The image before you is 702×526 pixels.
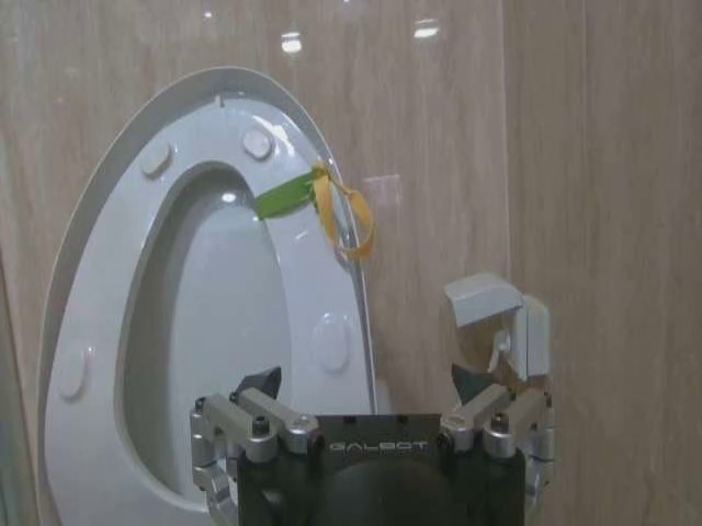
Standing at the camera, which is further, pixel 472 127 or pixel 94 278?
pixel 472 127

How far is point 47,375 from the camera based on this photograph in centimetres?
39.2

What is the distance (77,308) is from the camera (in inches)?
15.84

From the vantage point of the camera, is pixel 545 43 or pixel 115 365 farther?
pixel 545 43

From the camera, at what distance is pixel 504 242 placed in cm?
65.9

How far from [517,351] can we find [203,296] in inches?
19.06

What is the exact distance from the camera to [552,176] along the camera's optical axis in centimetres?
55.0

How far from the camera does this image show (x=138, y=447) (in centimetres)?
40.3

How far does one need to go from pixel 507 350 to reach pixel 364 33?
0.501 meters

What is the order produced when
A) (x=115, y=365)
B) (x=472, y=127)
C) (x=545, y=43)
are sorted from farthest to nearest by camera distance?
(x=472, y=127) → (x=545, y=43) → (x=115, y=365)

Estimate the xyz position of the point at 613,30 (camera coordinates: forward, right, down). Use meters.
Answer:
(0.398, 0.292, -0.201)

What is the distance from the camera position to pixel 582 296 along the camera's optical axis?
0.490 m

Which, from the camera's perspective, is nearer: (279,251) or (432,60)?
(279,251)

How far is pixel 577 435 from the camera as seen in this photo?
0.529 meters

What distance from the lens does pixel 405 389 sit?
67.7cm

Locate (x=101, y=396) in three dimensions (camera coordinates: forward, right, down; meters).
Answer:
(0.380, -0.273, 0.104)

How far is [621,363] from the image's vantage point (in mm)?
422

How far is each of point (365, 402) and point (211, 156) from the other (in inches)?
11.26

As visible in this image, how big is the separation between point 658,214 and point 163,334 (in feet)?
1.823

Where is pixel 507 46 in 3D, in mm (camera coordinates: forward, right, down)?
(651, 281, -306)

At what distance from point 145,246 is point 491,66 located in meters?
0.612

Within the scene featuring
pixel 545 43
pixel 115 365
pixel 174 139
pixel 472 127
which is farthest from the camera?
pixel 472 127

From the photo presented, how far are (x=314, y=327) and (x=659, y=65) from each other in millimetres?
389
